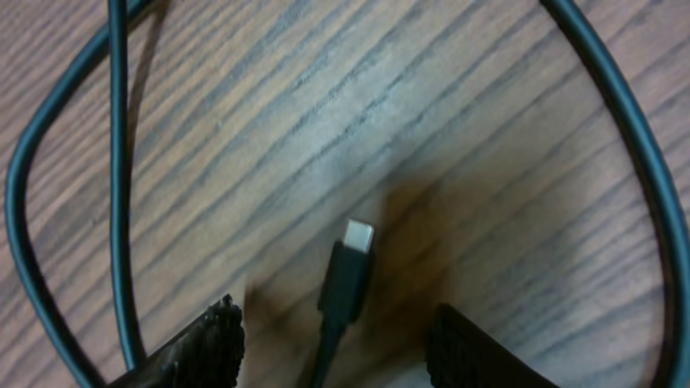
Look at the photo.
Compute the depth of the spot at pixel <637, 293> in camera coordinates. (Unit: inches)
3.6 in.

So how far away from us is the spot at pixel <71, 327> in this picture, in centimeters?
12.1 cm.

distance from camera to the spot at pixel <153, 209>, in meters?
0.115 m.

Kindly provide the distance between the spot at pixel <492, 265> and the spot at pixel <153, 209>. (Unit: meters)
0.107 m.

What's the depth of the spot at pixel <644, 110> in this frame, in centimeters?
9.1 cm.

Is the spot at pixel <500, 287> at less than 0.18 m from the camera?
Yep.

